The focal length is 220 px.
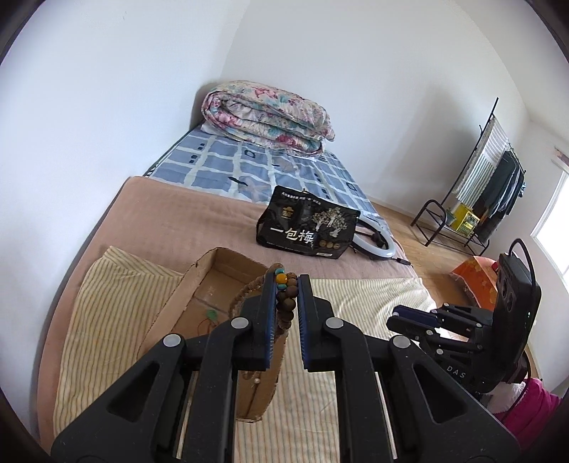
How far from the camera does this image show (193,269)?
32.8 centimetres

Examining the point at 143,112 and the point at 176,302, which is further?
the point at 143,112

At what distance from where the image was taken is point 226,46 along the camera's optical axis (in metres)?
0.990

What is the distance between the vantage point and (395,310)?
207mm

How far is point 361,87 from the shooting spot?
1.379m

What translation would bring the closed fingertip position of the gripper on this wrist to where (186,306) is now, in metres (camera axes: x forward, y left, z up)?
(0.191, 0.164, -0.101)

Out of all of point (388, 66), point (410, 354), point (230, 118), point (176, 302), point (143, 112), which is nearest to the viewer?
point (410, 354)

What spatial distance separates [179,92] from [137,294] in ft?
2.371

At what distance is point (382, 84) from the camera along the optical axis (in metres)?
1.366

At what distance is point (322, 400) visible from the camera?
0.270 meters

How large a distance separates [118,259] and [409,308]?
0.461 m

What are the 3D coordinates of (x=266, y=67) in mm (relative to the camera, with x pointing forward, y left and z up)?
(1234, 133, 1088)

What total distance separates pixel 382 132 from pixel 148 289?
6.292ft

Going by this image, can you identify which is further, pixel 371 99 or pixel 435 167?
pixel 435 167

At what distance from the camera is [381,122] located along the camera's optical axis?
1573mm

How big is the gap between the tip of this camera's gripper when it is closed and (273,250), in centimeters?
39.7

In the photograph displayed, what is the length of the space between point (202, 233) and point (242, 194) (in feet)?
0.778

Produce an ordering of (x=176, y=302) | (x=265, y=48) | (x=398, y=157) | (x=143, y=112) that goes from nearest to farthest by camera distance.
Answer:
(x=176, y=302)
(x=143, y=112)
(x=265, y=48)
(x=398, y=157)

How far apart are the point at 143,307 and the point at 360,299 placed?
460 millimetres

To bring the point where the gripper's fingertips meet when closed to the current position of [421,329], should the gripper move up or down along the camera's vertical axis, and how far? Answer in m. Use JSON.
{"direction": "down", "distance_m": 0.070}

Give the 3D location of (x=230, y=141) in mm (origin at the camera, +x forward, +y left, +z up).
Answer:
(1056, 281, 431)

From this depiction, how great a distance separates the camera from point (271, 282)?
107 millimetres

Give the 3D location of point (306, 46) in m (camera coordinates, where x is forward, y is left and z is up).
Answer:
(1.159, -0.147, 1.244)

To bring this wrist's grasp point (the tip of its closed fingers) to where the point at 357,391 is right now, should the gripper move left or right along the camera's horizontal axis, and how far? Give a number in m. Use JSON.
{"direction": "right", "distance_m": 0.020}

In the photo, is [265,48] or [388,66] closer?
[265,48]

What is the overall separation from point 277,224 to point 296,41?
1420mm

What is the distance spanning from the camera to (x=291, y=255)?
1.751ft
